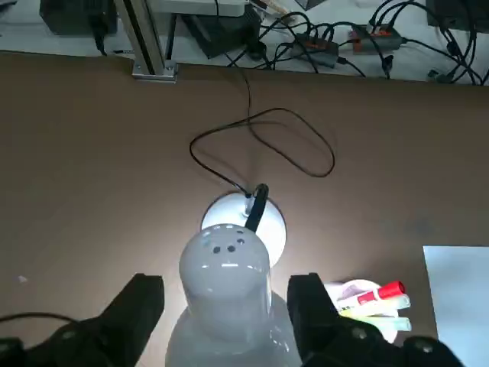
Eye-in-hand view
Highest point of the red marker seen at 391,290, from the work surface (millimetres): 126
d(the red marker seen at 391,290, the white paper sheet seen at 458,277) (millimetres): 224
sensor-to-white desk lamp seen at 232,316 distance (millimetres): 155
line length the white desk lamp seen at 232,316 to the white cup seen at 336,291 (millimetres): 283
